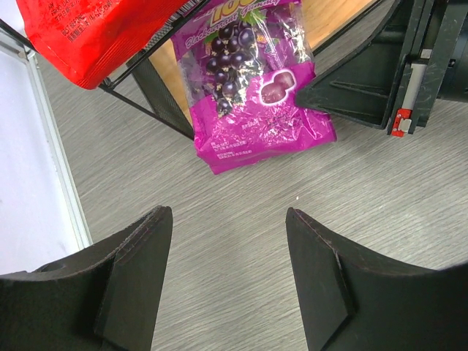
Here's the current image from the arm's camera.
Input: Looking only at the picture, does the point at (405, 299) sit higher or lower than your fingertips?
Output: lower
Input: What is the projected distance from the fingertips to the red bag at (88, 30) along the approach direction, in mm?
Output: 71
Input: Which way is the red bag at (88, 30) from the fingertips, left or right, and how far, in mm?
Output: 71 to the left
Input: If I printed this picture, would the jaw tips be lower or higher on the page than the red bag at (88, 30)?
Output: lower
